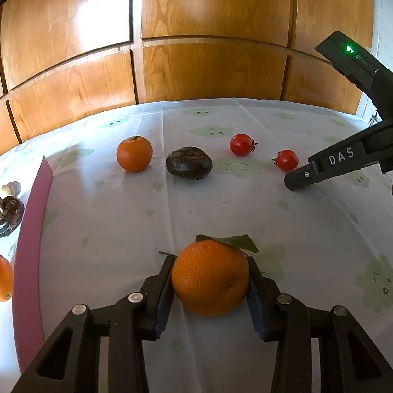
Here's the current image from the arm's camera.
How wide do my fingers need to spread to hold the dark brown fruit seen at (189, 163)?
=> 4.5 centimetres.
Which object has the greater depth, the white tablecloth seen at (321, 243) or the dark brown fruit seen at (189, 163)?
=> The dark brown fruit.
